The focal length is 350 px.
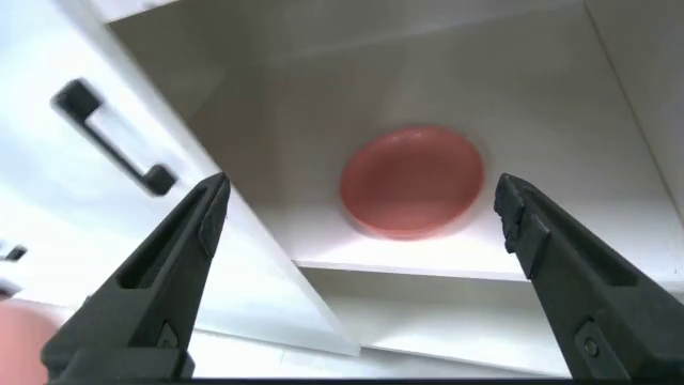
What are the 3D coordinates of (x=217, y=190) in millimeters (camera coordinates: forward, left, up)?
(114, 39, 1)

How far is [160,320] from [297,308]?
0.43 m

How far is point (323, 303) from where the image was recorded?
488mm

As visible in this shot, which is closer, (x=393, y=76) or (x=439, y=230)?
(x=439, y=230)

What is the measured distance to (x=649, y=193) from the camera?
1.032 feet

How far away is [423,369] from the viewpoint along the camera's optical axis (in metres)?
0.66

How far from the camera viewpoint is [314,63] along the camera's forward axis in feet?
2.20

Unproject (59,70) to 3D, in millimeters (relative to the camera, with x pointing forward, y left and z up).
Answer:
(223, 178, 81)

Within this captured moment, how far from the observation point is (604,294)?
0.234ft

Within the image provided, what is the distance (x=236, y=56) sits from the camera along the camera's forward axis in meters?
0.79

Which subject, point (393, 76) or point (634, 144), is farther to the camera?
point (393, 76)

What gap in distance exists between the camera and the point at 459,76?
50.7cm

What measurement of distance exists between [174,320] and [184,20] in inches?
32.42

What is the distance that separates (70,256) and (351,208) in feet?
1.50

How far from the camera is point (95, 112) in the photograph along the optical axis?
247mm

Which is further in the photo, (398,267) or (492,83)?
(492,83)

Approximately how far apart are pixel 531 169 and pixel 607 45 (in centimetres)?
21.6

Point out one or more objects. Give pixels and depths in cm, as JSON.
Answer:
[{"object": "plate", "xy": [412, 179], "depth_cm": 40.5}]
